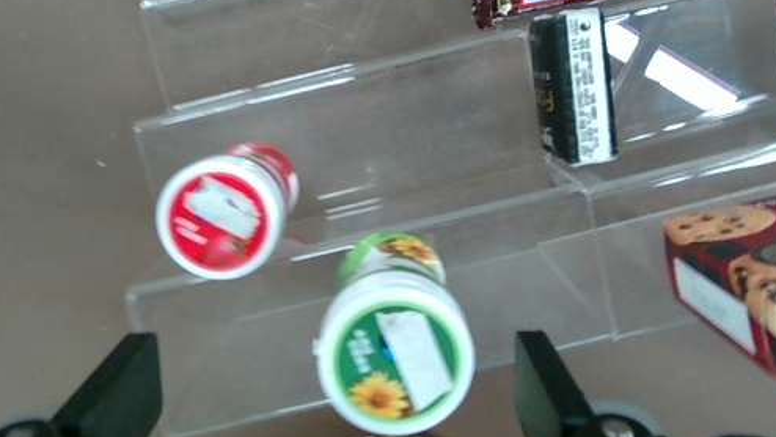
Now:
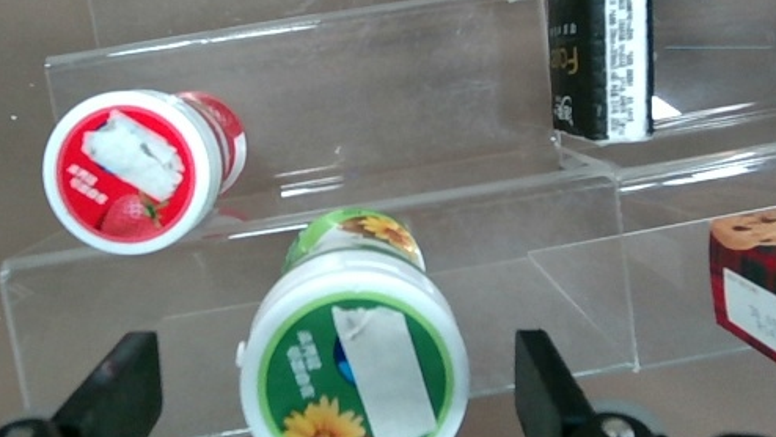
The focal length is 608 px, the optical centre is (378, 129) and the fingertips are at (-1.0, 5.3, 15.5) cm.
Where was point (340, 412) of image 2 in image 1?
[387, 381]
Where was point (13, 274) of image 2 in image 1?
[139, 298]
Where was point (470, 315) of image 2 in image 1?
[481, 304]
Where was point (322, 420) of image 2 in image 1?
[376, 387]
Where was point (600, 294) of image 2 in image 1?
[582, 282]
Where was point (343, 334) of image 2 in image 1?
[384, 330]
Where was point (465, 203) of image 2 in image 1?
[472, 220]
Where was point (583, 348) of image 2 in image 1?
[571, 325]
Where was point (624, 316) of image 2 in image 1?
[602, 299]
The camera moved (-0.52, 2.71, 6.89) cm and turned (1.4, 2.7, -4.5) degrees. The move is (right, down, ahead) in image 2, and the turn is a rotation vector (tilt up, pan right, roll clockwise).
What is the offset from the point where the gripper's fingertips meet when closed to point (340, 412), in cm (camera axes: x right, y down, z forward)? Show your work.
Match in image 1: (387, 381)
Lens distortion: small
Without the rotation = (387, 381) rotated by (-1.4, -2.7, 4.5) degrees = (338, 398)
Parallax in y = 398 - 412 = -14 px
Pixels from centre = 398 - 129 = 269 px
Depth = (focal length * move down - pixels from centre * move ahead) / parallax = (608 * 2.71 - 269 * 6.89) / (-14) = (1647.68 - 1853.41) / (-14) = -205.73 / (-14) = 14.7 cm
Right of the camera = (x - centre x) * depth / focal length = (340 - 378) * 14.7 / 608 = -0.9 cm
Down from the camera = (y - centre y) * depth / focal length = (412 - 129) * 14.7 / 608 = 6.8 cm
From the fingertips = (right, down, depth) - fingertips = (-0.9, 6.8, 14.7) - (-1.0, 5.3, 15.5) = (0.1, 1.5, -0.8) cm
If I closed now, would that point be between the fingertips? maybe
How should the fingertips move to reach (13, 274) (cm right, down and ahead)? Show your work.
Match in image 1: (139, 298)
Lens distortion: small
Without the rotation = (139, 298) rotated by (-1.4, -2.7, 4.5) degrees = (90, 297)
Parallax in x = 90 - 13 = 77 px
Pixels from centre = 90 - 378 = -288 px
Depth = (focal length * move right - pixels from centre * move ahead) / parallax = (608 * (-0.52) - (-288) * 6.89) / 77 = (-316.16 - (-1984.32)) / 77 = 1668.16 / 77 = 21.7 cm
Right of the camera = (x - centre x) * depth / focal length = (13 - 378) * 21.7 / 608 = -13.0 cm
Down from the camera = (y - centre y) * depth / focal length = (274 - 129) * 21.7 / 608 = 5.2 cm
From the fingertips = (right, down, depth) - fingertips = (-13.0, 5.2, 21.7) - (-1.0, 5.3, 15.5) = (-12.0, -0.1, 6.2) cm
If I closed now, would that point be between the fingertips? no
